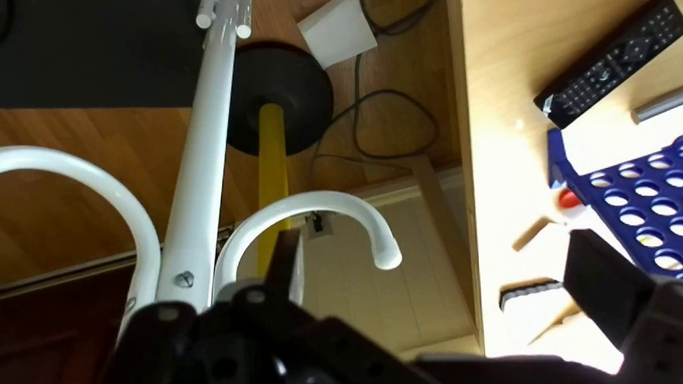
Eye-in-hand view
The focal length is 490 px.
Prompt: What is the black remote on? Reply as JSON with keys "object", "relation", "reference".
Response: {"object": "black remote", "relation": "on", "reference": "wooden table"}

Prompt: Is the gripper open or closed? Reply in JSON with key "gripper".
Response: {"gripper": "open"}

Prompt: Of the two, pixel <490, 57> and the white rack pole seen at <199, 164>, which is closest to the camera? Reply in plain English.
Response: Should be the white rack pole seen at <199, 164>.

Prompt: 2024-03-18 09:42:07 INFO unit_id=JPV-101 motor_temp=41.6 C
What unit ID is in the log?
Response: JPV-101

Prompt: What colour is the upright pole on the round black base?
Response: The pole is yellow.

